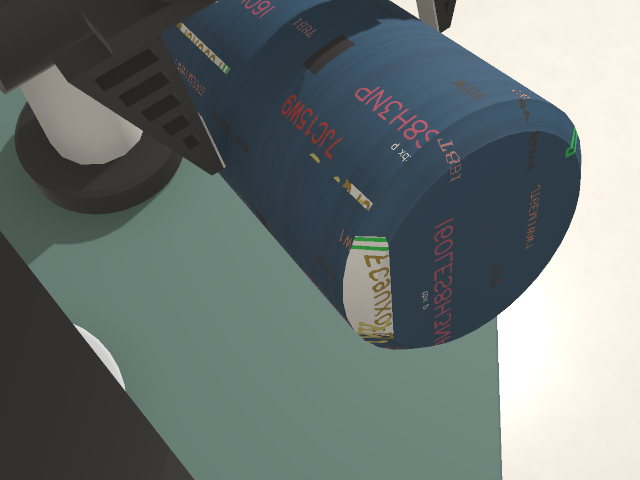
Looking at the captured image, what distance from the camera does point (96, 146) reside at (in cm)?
62.8

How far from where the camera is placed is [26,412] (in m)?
0.203

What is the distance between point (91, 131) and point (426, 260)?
0.458 m

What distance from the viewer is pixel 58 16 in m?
0.492

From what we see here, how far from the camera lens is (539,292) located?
5.314 ft

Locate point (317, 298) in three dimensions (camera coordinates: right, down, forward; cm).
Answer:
(-0.2, 4.6, 63.4)

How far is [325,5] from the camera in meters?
0.241

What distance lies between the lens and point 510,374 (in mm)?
1543

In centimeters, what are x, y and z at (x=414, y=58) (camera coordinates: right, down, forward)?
(2.5, -4.9, 21.6)

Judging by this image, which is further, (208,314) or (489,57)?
(489,57)

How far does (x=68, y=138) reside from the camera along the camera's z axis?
0.617m

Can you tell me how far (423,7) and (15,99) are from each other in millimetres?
556

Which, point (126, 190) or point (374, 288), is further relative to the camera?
point (126, 190)

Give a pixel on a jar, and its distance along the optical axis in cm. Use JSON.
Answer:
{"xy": [383, 159], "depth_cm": 19.7}

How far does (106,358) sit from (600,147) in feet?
4.753

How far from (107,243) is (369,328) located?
0.477 metres

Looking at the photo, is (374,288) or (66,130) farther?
(66,130)

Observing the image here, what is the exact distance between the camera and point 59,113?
58.8cm
